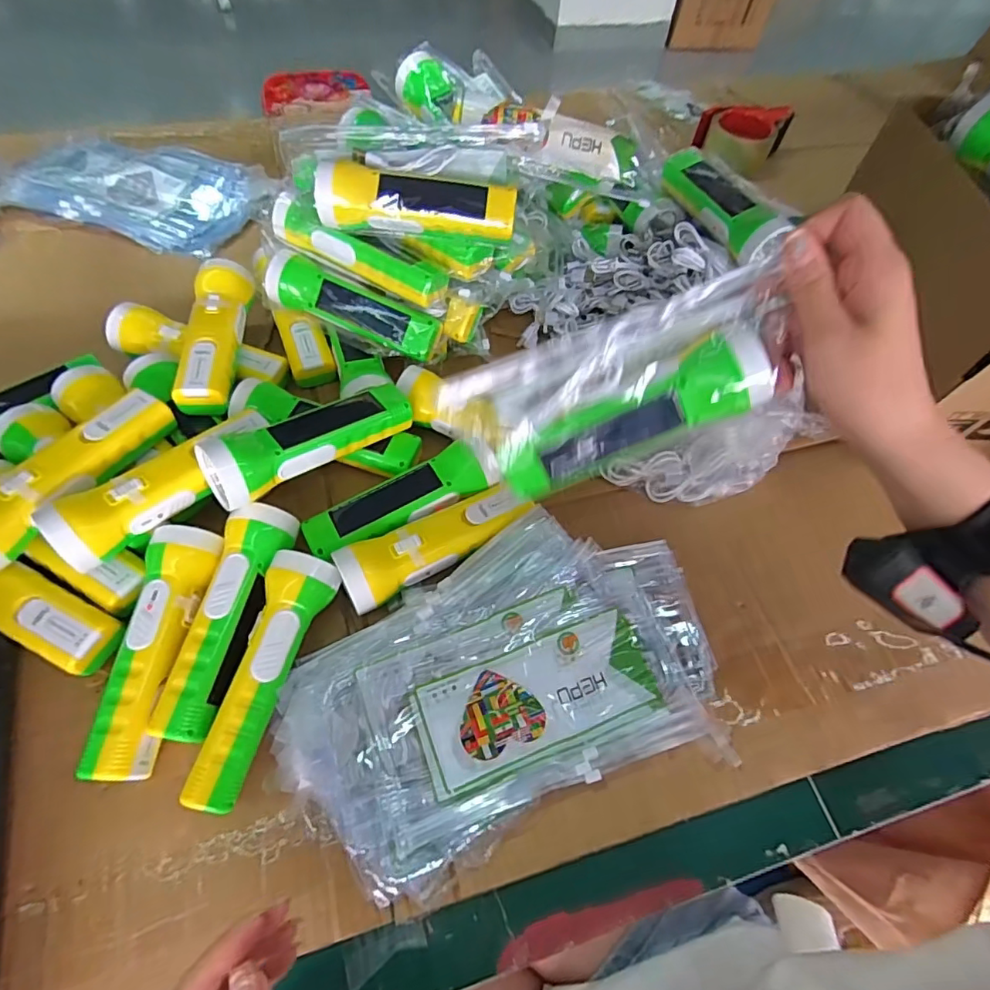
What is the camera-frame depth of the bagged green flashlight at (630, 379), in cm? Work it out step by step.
Edges: (437, 417), (775, 287)
Real size across the view ≈ 22.4 cm
Size in pixels = √((775 - 437)² + (417 - 287)²) = 362 px
Focal length ≈ 520 px
Depth = focal length × real size / size in pixels = 520 × 22.4 / 362 = 32.2 cm
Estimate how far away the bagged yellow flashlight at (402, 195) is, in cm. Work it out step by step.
Edges: (312, 192), (516, 206)
Real size across the view ≈ 17.5 cm
Size in pixels = √((516 - 312)² + (206 - 192)²) = 204 px
Depth = focal length × real size / size in pixels = 520 × 17.5 / 204 = 44.6 cm
